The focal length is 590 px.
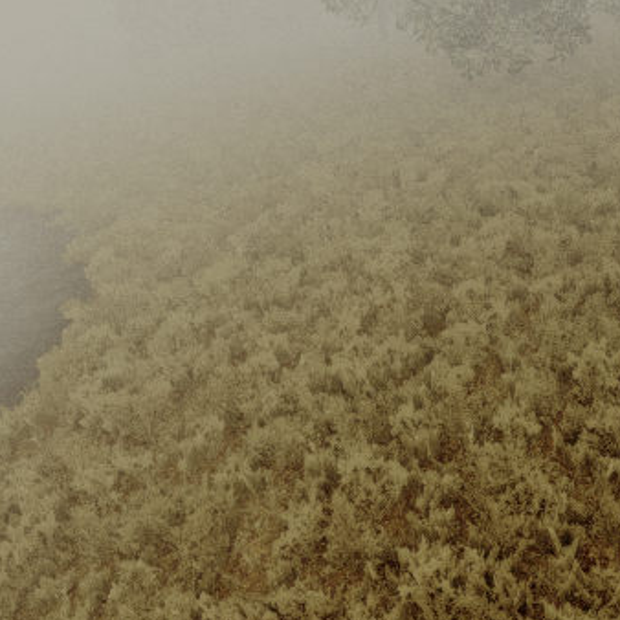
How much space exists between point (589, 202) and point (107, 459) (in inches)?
328

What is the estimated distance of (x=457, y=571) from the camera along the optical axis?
513 cm

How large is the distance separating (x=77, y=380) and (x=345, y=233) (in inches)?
203

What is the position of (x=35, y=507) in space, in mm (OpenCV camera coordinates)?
(-2723, 1900, 6791)

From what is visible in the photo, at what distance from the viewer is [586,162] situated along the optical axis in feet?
38.2

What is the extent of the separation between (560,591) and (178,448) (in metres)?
4.19

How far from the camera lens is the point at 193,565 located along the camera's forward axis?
538 centimetres

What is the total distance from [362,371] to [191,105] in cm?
2293

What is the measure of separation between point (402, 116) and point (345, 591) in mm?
16086

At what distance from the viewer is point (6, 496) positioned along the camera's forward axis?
675cm

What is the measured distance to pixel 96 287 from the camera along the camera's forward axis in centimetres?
1199

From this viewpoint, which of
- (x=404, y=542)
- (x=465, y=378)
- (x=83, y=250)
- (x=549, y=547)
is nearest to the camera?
(x=549, y=547)

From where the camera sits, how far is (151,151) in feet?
66.4

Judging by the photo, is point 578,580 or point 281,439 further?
point 281,439

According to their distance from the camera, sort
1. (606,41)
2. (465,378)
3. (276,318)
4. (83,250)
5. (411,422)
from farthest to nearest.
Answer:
(606,41)
(83,250)
(276,318)
(465,378)
(411,422)

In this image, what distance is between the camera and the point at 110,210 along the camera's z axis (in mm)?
14791

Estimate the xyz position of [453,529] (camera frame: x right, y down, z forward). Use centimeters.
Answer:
(133, 191, 559)

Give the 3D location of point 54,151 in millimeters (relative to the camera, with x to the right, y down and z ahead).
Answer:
(-9833, -6322, 23337)

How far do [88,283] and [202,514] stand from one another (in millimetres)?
8004

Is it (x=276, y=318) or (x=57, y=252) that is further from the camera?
(x=57, y=252)

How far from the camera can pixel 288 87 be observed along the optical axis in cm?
2650

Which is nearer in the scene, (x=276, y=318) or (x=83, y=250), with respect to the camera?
(x=276, y=318)
